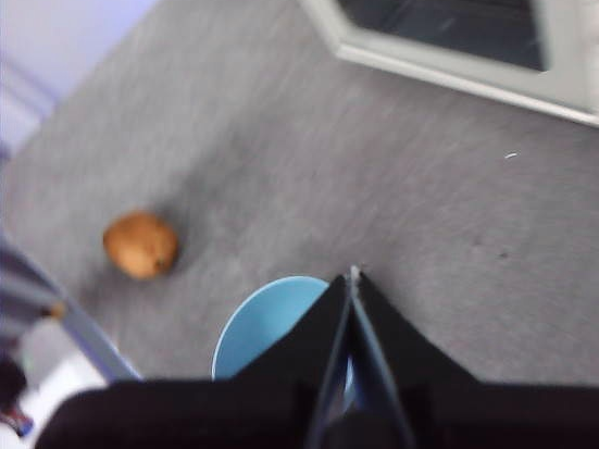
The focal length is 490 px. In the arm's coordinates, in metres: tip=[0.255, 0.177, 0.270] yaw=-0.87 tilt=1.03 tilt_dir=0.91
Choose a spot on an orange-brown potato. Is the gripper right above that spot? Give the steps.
Orange-brown potato: pixel (141, 242)
Where the gripper would land: (475, 442)
Error right in the picture ≈ -0.298 m
Error up in the picture ≈ 0.186 m
Picture right, in the arm's axes = (cos(yaw), sin(yaw)) = (cos(-0.87), sin(-0.87)) = (0.645, -0.764)
Picture up, in the arm's axes = (-sin(yaw), cos(yaw)) = (0.764, 0.645)
Move = error right * picture right + error up * picture up = -0.298 * (0.645, -0.764) + 0.186 * (0.764, 0.645) = (-0.050, 0.348) m
Goal = tip + move = (0.255, 0.177) + (-0.050, 0.348) = (0.205, 0.525) m
Distance to move = sqrt((-0.050)^2 + 0.348^2) = 0.352 m
Lined up (within 0.02 m)? 0.352 >= 0.02, so no
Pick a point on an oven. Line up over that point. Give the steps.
Oven: pixel (510, 20)
Where the gripper would land: (475, 442)
Error right in the picture ≈ 0.076 m
Error up in the picture ≈ 0.253 m
Picture right, in the arm's axes = (cos(yaw), sin(yaw)) = (cos(-0.87), sin(-0.87)) = (0.645, -0.764)
Picture up, in the arm's axes = (-sin(yaw), cos(yaw)) = (0.764, 0.645)
Move = error right * picture right + error up * picture up = 0.076 * (0.645, -0.764) + 0.253 * (0.764, 0.645) = (0.242, 0.105) m
Goal = tip + move = (0.255, 0.177) + (0.242, 0.105) = (0.497, 0.282) m
Distance to move = sqrt(0.242^2 + 0.105^2) = 0.264 m
Lined up already (within 0.02 m)? 0.264 >= 0.02, so no
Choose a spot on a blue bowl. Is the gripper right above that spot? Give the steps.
Blue bowl: pixel (265, 324)
Where the gripper would land: (475, 442)
Error right in the picture ≈ -0.155 m
Error up in the picture ≈ 0.089 m
Picture right, in the arm's axes = (cos(yaw), sin(yaw)) = (cos(-0.87), sin(-0.87)) = (0.645, -0.764)
Picture up, in the arm's axes = (-sin(yaw), cos(yaw)) = (0.764, 0.645)
Move = error right * picture right + error up * picture up = -0.155 * (0.645, -0.764) + 0.089 * (0.764, 0.645) = (-0.032, 0.176) m
Goal = tip + move = (0.255, 0.177) + (-0.032, 0.176) = (0.223, 0.353) m
Distance to move = sqrt((-0.032)^2 + 0.176^2) = 0.179 m
Lined up (within 0.02 m)? 0.179 >= 0.02, so no
